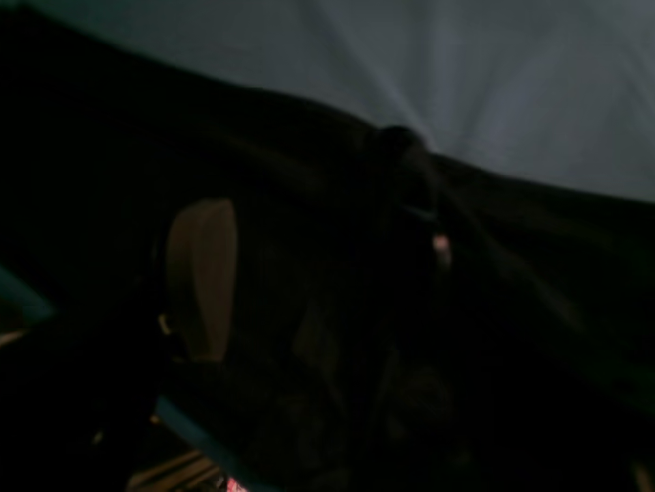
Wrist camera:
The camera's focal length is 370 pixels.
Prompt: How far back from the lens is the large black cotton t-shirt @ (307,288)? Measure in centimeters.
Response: 22.4 centimeters

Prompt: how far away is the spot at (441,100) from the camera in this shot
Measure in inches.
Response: 10.4 inches

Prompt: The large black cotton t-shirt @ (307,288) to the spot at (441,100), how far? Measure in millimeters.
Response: 160 millimeters

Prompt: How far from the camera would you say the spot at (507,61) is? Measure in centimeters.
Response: 26.4 centimeters

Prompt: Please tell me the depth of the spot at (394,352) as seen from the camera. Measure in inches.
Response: 7.9 inches

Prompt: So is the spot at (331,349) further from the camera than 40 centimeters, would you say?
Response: No

